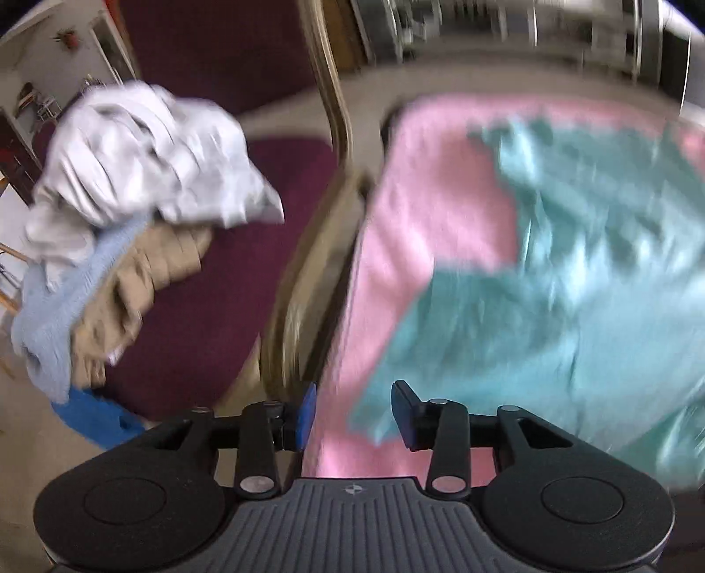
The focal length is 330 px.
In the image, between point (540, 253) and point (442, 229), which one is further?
point (442, 229)

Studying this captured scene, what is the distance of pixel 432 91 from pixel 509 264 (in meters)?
1.51

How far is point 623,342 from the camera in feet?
0.56

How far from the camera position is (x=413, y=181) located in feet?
1.05

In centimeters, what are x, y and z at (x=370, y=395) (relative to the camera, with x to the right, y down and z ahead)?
(1.0, 5.4, 20.8)

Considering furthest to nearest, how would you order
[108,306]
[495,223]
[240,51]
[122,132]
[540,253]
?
[240,51] > [495,223] > [540,253] > [108,306] > [122,132]

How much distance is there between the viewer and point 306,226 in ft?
0.93

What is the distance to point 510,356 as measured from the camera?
186mm

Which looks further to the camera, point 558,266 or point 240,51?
point 240,51

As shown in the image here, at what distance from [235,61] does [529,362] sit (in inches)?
19.19

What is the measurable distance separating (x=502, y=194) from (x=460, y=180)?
1.87 inches

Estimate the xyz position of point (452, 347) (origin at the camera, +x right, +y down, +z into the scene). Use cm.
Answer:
(6.3, 2.4, 20.7)

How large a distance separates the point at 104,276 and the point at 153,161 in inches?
3.48

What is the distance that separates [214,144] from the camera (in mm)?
207

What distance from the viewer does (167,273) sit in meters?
0.22

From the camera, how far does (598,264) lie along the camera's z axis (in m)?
0.21

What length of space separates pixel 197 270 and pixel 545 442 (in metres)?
0.25

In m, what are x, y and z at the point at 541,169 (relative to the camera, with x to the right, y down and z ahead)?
(0.198, -0.150, 0.283)

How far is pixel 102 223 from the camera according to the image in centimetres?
16.7

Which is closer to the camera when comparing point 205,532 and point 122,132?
point 205,532

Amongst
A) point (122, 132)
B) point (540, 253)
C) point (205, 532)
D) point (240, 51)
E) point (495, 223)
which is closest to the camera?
point (205, 532)

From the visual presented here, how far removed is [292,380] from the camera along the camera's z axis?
0.24 m

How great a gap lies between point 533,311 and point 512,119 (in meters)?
0.32
